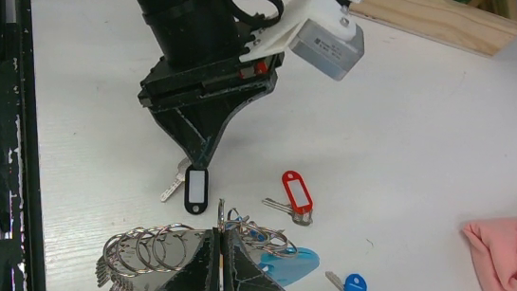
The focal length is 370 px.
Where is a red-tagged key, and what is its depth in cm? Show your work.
Position in the image: (300, 198)
Endpoints: (290, 170), (306, 213)
Span in pixels = √((306 - 290)² + (213 - 170)²) = 46 px
True span ≈ 4.9 cm
Distance from the camera = focal length · true span / span in pixels = 370 · 4.9 / 46 = 39.4 cm
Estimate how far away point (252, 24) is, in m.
0.249
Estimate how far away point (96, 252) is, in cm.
31.7
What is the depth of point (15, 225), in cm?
31.1
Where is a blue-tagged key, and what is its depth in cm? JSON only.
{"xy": [355, 287], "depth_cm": 34.7}
